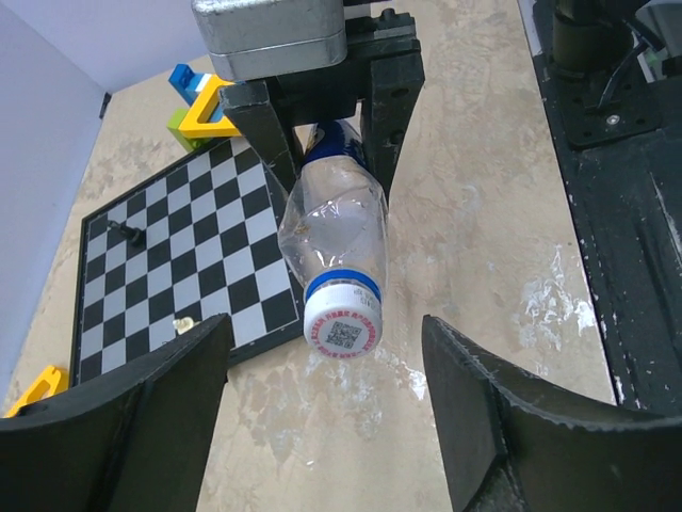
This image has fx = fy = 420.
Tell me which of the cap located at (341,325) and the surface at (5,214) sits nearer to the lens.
the cap located at (341,325)
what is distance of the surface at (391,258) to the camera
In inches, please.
15.9 inches
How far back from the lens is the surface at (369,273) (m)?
0.167 meters
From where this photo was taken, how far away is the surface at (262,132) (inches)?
7.4 inches
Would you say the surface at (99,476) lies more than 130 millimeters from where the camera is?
nope
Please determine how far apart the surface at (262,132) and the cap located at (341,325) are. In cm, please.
9.7 centimeters
